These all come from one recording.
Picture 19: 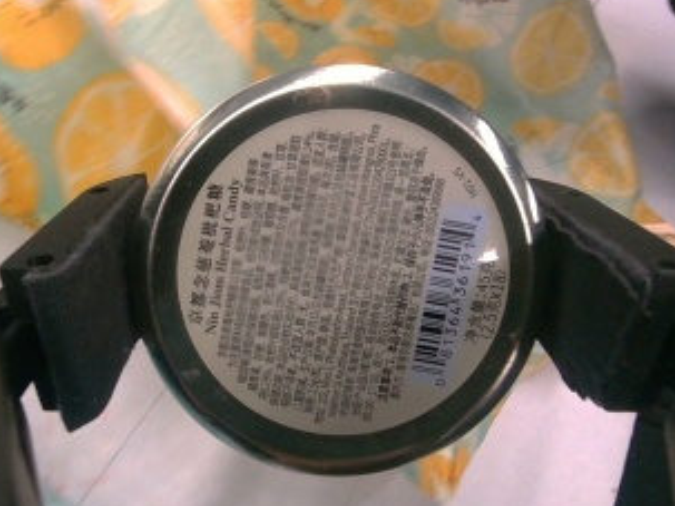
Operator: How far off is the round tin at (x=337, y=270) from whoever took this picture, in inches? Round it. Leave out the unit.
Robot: 3
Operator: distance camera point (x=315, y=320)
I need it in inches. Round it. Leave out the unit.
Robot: 3
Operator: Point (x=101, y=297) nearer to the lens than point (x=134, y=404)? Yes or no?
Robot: yes
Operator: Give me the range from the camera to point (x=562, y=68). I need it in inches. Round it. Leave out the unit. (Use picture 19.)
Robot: 12
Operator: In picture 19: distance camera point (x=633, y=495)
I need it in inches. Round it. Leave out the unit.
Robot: 9
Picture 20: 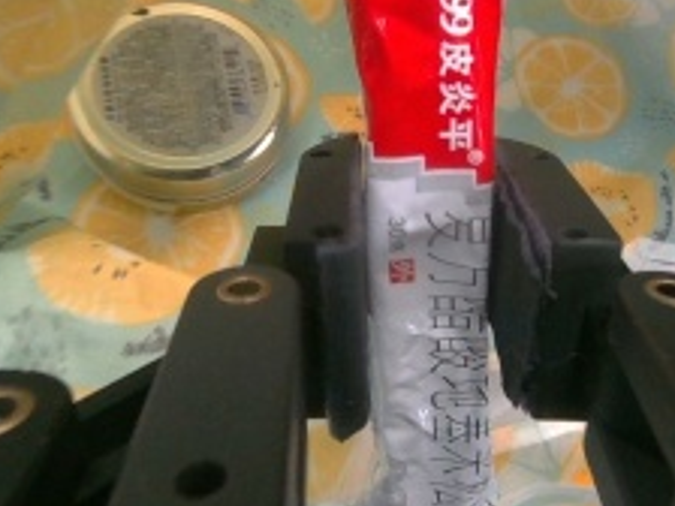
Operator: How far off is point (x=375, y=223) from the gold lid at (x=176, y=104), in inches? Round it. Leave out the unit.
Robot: 5
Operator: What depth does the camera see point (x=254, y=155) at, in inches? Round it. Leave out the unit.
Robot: 8
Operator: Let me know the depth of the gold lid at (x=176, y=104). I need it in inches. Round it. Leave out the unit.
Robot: 8
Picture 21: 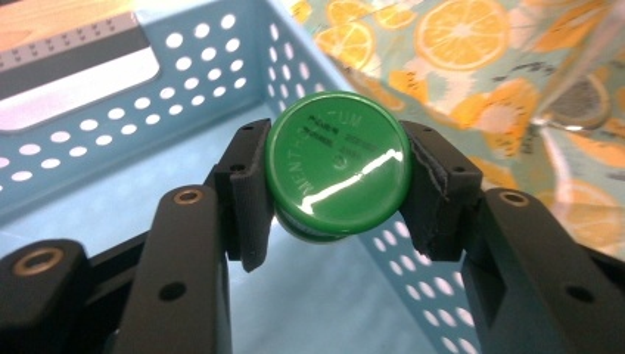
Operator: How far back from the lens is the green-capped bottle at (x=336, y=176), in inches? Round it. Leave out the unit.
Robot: 3
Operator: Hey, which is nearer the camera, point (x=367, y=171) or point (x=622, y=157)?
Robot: point (x=367, y=171)
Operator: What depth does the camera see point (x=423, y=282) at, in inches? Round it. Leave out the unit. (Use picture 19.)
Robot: 3
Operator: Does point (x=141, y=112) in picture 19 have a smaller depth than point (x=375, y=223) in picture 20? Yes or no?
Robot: no
